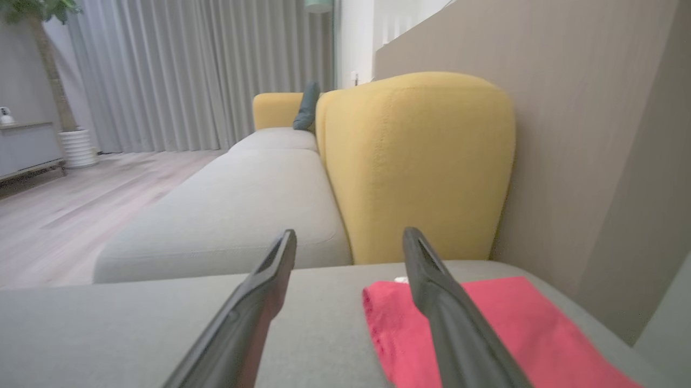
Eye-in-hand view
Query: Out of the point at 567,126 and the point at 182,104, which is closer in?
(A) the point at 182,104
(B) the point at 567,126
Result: B
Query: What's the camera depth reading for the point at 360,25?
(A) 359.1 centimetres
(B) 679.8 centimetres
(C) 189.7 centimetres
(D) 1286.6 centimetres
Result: C
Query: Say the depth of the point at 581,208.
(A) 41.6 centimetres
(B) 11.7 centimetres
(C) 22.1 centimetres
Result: A
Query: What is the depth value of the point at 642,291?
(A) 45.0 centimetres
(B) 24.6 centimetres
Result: A
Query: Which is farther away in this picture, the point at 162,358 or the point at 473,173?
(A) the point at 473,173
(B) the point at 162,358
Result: A
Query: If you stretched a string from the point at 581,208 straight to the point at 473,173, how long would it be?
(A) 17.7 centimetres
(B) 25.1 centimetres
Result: A
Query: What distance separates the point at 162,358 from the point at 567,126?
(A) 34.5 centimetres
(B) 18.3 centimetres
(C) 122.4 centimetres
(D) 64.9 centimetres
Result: D
